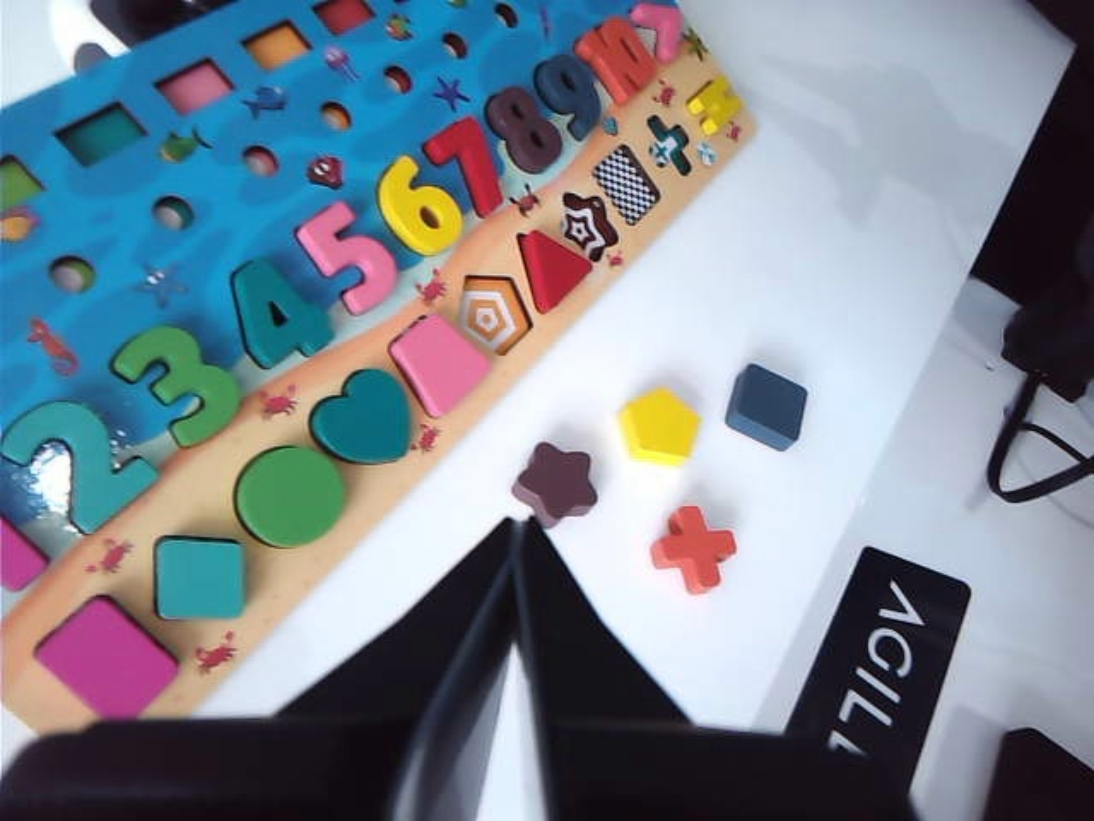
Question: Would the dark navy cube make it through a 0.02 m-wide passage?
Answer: Nope.

